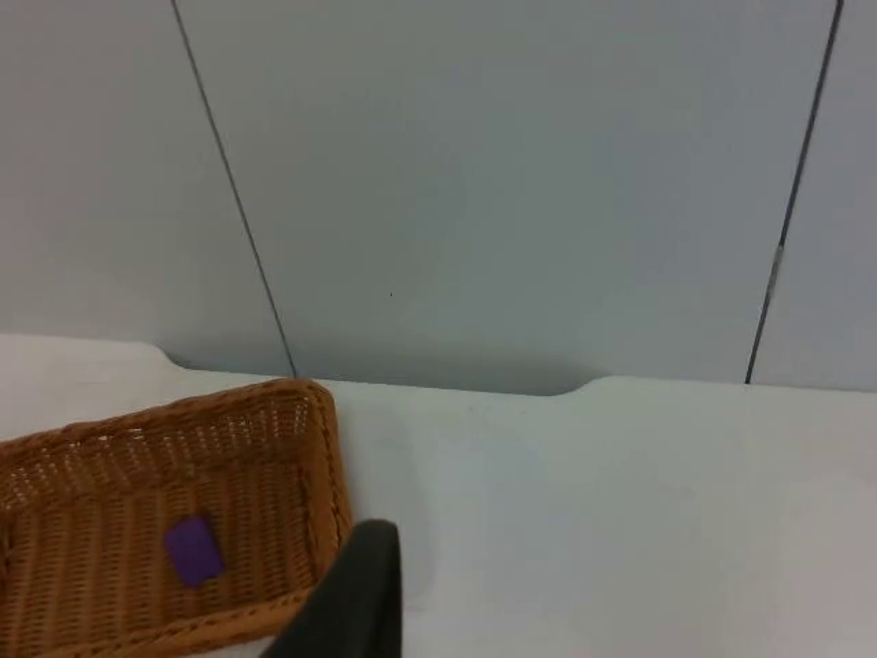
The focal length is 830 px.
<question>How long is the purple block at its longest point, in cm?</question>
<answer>4.7</answer>
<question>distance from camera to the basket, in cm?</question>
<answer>60.5</answer>
